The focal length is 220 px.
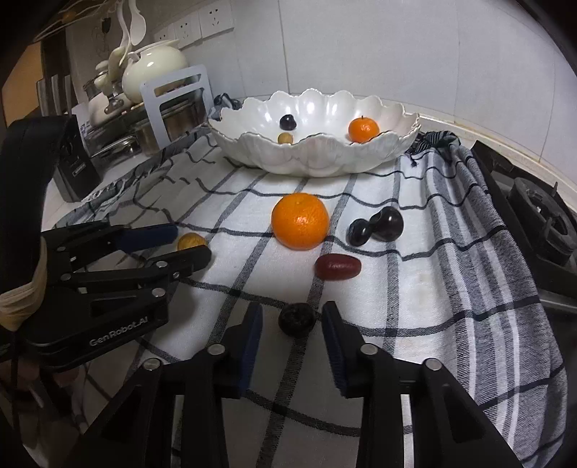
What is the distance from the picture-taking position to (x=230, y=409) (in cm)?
9.9

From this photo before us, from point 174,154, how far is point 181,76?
17.6cm

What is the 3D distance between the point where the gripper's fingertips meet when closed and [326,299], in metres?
0.027

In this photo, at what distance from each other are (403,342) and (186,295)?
0.513 feet

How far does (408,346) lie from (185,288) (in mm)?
164

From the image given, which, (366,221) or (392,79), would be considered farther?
(392,79)

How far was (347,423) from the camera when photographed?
0.294ft

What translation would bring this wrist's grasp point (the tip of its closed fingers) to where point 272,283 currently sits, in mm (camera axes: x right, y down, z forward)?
(-15, -11, 27)

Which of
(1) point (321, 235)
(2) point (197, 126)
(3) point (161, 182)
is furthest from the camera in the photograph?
(2) point (197, 126)

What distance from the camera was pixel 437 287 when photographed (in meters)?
0.135

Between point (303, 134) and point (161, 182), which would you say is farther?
point (303, 134)

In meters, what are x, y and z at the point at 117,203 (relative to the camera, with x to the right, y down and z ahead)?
(-0.255, -0.064, 0.244)

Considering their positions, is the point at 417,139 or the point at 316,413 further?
the point at 417,139

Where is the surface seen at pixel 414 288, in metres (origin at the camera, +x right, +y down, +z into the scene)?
(0.086, 0.029, 0.139)

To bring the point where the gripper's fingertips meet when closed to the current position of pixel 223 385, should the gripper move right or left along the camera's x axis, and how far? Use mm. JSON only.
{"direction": "left", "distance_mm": 24}

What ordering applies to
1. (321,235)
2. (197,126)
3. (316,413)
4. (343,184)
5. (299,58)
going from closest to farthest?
(316,413) < (321,235) < (343,184) < (299,58) < (197,126)

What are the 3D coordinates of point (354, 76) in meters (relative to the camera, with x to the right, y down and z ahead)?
(0.118, -0.323, 0.315)

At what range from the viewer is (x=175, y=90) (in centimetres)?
30.9

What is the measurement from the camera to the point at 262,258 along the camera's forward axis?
17.3cm

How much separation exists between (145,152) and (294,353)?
52.5 cm

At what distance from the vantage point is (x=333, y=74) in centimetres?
32.5

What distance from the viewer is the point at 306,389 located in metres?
0.106

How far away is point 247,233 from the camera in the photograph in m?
0.193

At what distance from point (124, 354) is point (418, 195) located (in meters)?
0.317

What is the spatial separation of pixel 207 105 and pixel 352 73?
1.061ft

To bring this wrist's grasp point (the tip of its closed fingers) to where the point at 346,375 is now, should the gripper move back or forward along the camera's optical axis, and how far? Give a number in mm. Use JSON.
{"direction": "back", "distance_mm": 60}

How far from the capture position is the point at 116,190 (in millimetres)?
295
